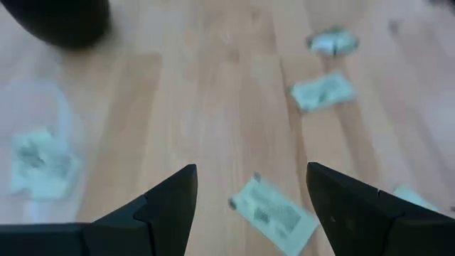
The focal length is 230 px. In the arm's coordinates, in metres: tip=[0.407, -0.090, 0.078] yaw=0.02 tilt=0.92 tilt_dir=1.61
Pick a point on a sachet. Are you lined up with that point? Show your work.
Sachet: pixel (274, 214)
Spot straight below the gripper: (245, 213)
Gap right in the image ≈ 0.022 m
Gap up in the image ≈ -0.001 m
Image right, in the arm's axes = (cos(yaw), sin(yaw)) = (cos(0.02), sin(0.02)) = (1.000, 0.020)
Image up, in the arm's axes = (-sin(yaw), cos(yaw)) = (-0.020, 1.000)
Move = gap right × image right + gap up × image up = 0.022 × (1.000, 0.020) + (-0.001) × (-0.020, 1.000) = (0.022, -0.001) m
Goal = tip + move = (0.407, -0.090) + (0.022, -0.001) = (0.429, -0.091) m
Distance to move = √(0.022² + (-0.001)²) = 0.022 m
Lined up (within 0.02 m)? 0.022 ≥ 0.02, so no
